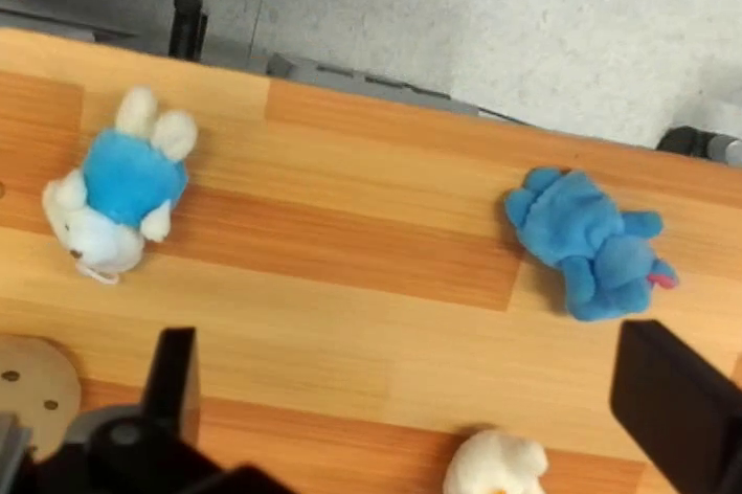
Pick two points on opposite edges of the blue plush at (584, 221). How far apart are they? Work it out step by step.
True size: about 6.8 cm
Edge pixels: (547, 167), (645, 310)
Size in the image = sqrt((645 - 547)^2 + (310 - 167)^2) = 173 px
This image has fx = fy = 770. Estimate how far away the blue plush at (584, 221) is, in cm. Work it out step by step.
Distance = focal length * true size / size in the image = 770 * 6.8 / 173 = 30.3 cm
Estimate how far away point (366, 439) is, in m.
0.345
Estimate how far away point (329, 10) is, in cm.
87.7
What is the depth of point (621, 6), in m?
0.892
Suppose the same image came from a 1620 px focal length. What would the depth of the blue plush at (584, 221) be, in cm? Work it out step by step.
Distance = focal length * true size / size in the image = 1620 * 6.8 / 173 = 63.7 cm
